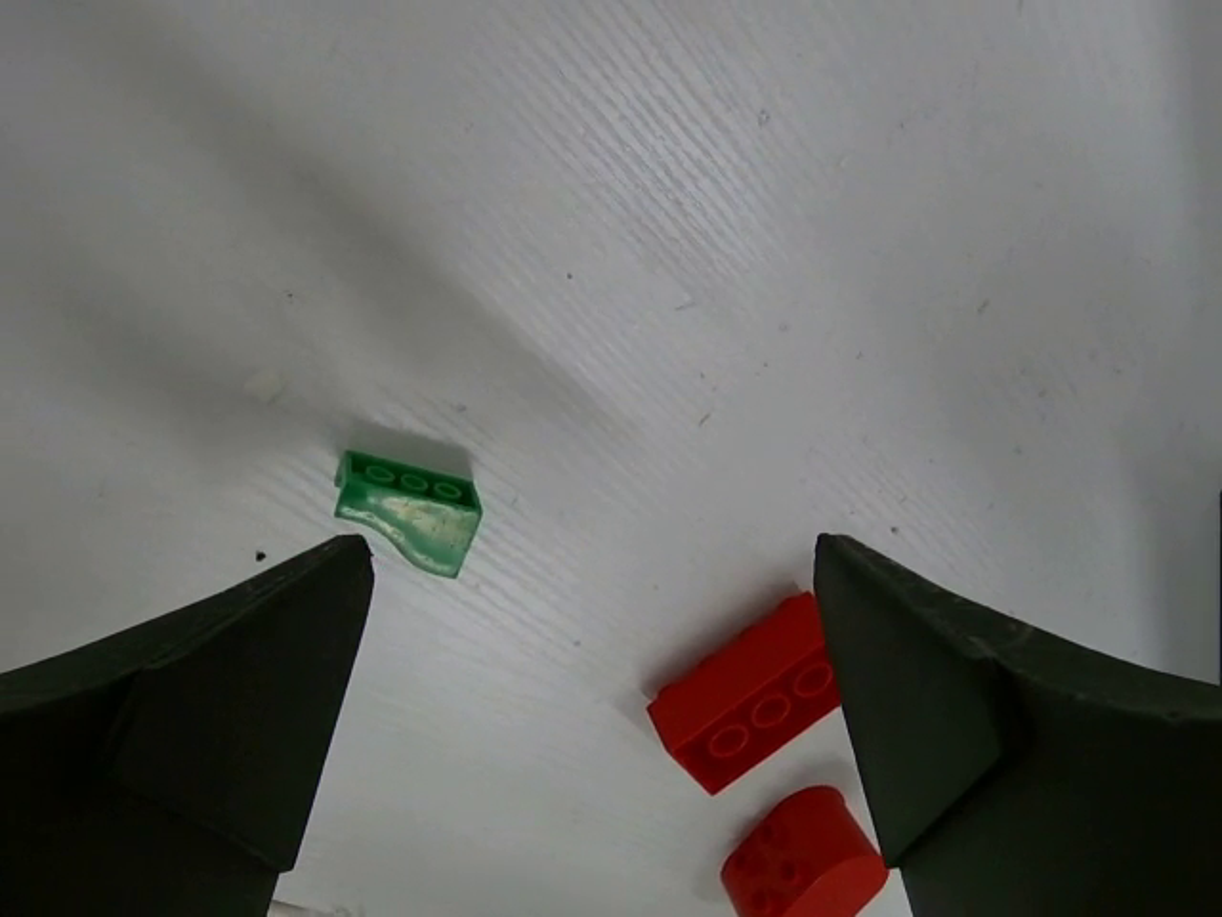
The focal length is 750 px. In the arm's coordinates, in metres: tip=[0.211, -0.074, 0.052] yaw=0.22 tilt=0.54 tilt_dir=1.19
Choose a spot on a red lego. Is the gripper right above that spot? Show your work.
Red lego: pixel (766, 686)
Where the gripper would land: (535, 459)
Gap right in the image ≈ 0.060 m
Gap up in the image ≈ -0.075 m
Image right, in the arm's axes = (cos(yaw), sin(yaw)) = (cos(0.22), sin(0.22)) = (0.976, 0.218)
Image up, in the arm's axes = (-sin(yaw), cos(yaw)) = (-0.218, 0.976)
Move = gap right * image right + gap up * image up = 0.060 * (0.976, 0.218) + (-0.075) * (-0.218, 0.976) = (0.075, -0.060) m
Goal = tip + move = (0.211, -0.074) + (0.075, -0.060) = (0.286, -0.134) m
Distance to move = sqrt(0.075^2 + (-0.060)^2) = 0.096 m
Lined up (within 0.02 m)? 0.096 >= 0.02, so no
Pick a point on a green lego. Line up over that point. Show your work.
Green lego: pixel (426, 511)
Where the gripper would land: (535, 459)
Gap right in the image ≈ -0.028 m
Gap up in the image ≈ -0.002 m
Image right, in the arm's axes = (cos(yaw), sin(yaw)) = (cos(0.22), sin(0.22)) = (0.976, 0.218)
Image up, in the arm's axes = (-sin(yaw), cos(yaw)) = (-0.218, 0.976)
Move = gap right * image right + gap up * image up = -0.028 * (0.976, 0.218) + (-0.002) * (-0.218, 0.976) = (-0.027, -0.008) m
Goal = tip + move = (0.211, -0.074) + (-0.027, -0.008) = (0.184, -0.082) m
Distance to move = sqrt((-0.027)^2 + (-0.008)^2) = 0.028 m
Lined up before the move (within 0.02 m)? 0.028 >= 0.02, so no
